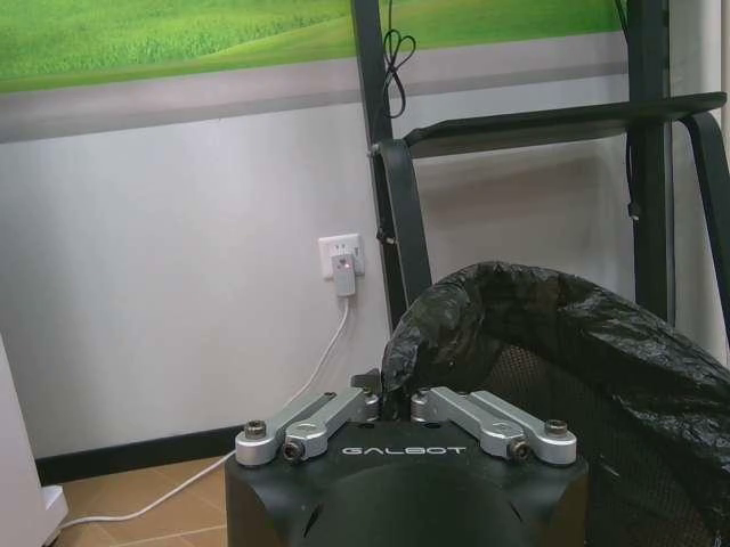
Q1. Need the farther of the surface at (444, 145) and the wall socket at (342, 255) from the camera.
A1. The wall socket at (342, 255).

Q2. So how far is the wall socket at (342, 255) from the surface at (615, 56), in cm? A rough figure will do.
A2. 70 cm.

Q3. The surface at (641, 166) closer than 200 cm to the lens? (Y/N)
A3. Y.

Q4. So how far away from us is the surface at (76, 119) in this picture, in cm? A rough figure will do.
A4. 83 cm.

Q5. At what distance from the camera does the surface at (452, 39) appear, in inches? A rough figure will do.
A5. 35 in.

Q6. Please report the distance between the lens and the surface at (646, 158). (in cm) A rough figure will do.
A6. 85 cm.

